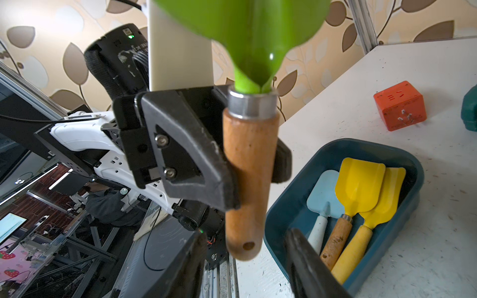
Is the wooden handle seen at (337, 240) situated farther than 100 mm from the tips of the gripper's fingers, straight-line?
yes
In the camera image, which side of the storage box seen at (289, 213) is the gripper on: left or right?
left
